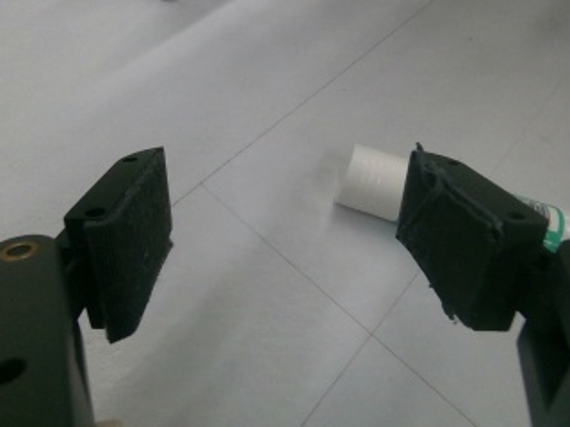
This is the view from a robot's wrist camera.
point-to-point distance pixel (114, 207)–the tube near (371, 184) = 102 mm
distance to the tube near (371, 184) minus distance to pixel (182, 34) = -57 mm
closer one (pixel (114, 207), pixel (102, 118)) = pixel (114, 207)
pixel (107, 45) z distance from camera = 199 mm
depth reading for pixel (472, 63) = 228 mm
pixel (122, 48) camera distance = 200 mm
